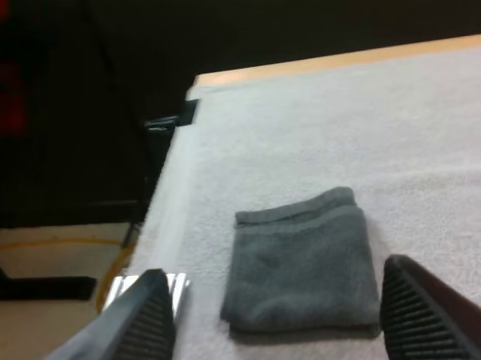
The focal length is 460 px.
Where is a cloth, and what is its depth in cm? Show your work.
Position in the image: (303, 271)
Edge pixels: (232, 256), (371, 263)
Apparent span = sqrt((371 - 232)^2 + (263 - 256)^2) = 139 px
Actual span ≈ 14.1 cm
Depth = focal length * actual span / apparent span = 460 * 14.1 / 139 = 46.7 cm
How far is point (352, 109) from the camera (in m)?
0.65
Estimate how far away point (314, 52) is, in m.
1.02
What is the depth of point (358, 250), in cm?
43.7
